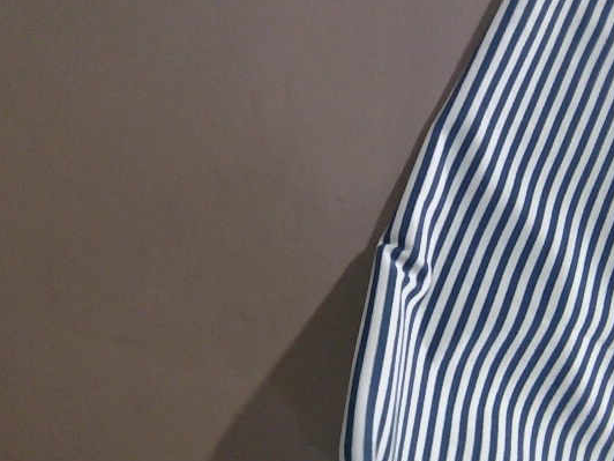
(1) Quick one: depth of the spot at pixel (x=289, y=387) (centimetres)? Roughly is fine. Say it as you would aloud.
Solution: twenty-one centimetres
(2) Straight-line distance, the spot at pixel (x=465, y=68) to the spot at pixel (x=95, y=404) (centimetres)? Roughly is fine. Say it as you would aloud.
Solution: nineteen centimetres
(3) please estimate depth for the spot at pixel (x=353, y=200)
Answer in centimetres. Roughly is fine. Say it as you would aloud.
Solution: twenty-one centimetres
